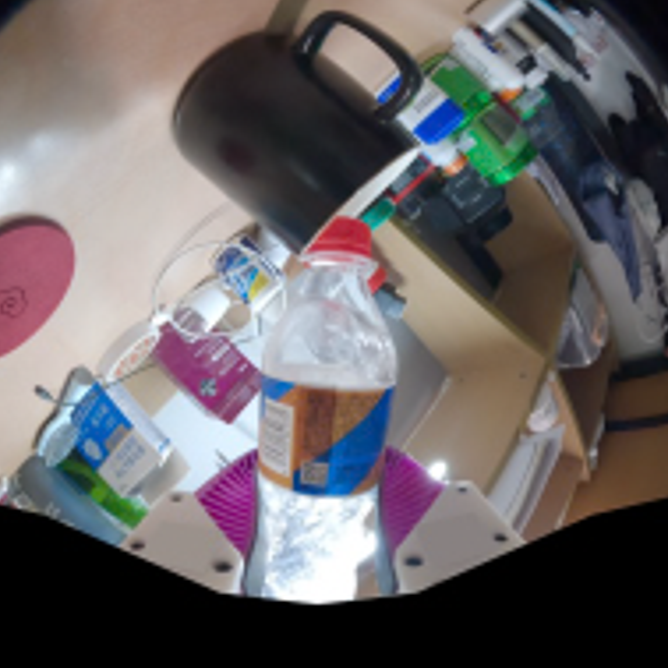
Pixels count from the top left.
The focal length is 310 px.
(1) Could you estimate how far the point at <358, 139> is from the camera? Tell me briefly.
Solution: Looking through the camera, the point at <358, 139> is about 10.2 centimeters away.
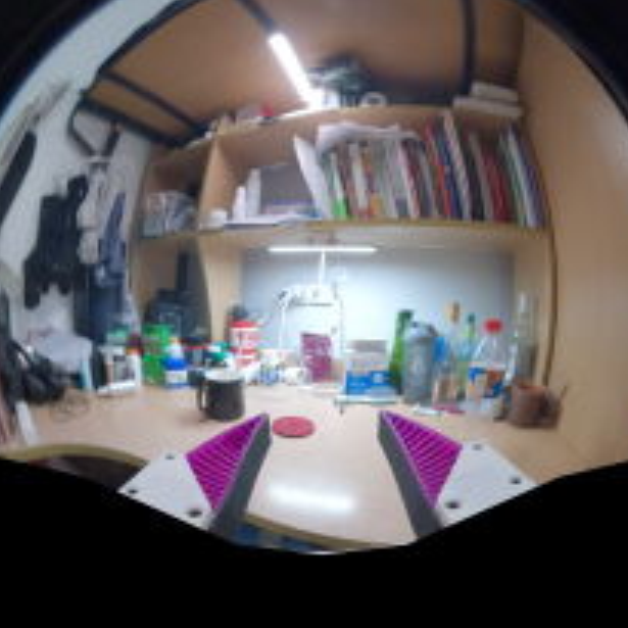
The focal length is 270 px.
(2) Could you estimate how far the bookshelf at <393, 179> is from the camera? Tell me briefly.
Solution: Looking through the camera, the bookshelf at <393, 179> is about 63.7 centimeters away.
